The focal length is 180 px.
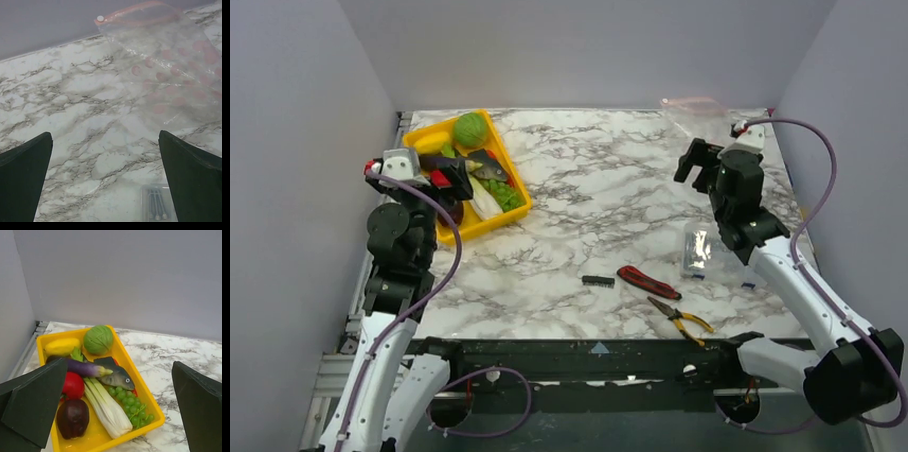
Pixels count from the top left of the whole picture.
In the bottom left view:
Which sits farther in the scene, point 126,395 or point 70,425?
point 126,395

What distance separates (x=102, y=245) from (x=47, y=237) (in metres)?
0.159

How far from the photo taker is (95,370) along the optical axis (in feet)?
1.561

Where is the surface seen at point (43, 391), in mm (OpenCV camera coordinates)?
(-40, 30, 111)

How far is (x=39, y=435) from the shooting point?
4.26 inches

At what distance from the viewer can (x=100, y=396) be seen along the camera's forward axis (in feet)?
1.547

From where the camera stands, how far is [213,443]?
76mm

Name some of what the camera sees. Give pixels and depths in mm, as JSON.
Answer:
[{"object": "green round cabbage", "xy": [98, 339], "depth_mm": 553}, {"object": "green-white leek", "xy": [107, 408], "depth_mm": 440}, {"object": "red tomato", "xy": [73, 385], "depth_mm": 445}, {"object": "dark red fruit", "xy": [72, 417], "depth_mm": 391}, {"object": "grey fish", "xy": [117, 376], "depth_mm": 490}, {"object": "purple aubergine", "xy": [85, 367], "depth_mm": 484}]

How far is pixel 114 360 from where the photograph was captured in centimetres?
56.4

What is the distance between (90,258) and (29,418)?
551 mm

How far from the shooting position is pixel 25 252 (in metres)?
0.565

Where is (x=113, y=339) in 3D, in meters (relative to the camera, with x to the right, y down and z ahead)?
(0.008, -0.004, 0.585)

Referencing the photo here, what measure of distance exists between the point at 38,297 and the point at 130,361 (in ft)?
1.345

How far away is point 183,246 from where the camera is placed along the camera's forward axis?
514 mm

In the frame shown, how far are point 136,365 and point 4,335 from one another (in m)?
0.406

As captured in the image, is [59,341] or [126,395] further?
[59,341]

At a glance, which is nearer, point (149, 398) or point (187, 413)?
point (187, 413)

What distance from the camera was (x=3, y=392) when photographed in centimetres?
8.1
